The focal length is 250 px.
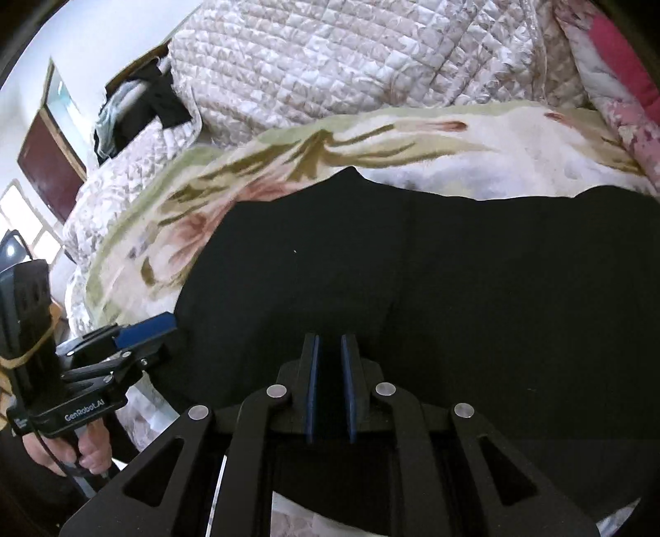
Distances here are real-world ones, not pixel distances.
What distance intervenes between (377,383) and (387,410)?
0.01 meters

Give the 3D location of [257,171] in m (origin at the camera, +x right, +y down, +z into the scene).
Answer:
(-0.116, -0.174, 0.382)

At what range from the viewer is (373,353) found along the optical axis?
119mm

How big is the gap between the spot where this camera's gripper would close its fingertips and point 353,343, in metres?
0.02

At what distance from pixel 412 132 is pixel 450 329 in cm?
24.2

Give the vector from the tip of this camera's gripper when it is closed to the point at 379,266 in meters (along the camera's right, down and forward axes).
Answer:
(0.029, -0.043, 0.015)

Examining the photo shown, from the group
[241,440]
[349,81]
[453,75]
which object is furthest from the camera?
[349,81]

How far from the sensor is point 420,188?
19.9cm

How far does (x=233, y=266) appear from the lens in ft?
0.63

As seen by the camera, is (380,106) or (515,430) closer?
(515,430)

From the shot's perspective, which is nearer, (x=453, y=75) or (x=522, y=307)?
(x=522, y=307)

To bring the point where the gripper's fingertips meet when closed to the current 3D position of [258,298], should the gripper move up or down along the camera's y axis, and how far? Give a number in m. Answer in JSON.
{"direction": "up", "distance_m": 0.023}

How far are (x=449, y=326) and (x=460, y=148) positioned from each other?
191mm

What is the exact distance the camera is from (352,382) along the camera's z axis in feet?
0.27

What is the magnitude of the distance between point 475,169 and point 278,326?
0.680 ft

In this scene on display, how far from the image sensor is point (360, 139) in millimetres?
303

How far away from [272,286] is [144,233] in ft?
1.10

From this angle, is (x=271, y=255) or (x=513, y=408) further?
(x=271, y=255)

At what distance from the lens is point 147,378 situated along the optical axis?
0.17m

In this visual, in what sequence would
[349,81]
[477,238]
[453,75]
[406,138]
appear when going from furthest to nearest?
[349,81], [453,75], [406,138], [477,238]

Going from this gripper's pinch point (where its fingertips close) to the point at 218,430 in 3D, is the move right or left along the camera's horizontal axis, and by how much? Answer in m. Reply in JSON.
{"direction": "left", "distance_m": 0.035}

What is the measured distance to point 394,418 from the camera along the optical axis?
0.06 meters

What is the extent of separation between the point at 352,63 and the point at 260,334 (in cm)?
46.4

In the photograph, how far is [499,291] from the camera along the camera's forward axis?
11.0 cm

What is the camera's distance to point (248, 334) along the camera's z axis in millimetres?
150

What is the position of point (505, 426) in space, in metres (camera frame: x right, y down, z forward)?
(0.076, 0.064, 0.075)

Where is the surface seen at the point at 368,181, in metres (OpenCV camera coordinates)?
(0.034, -0.080, 0.200)
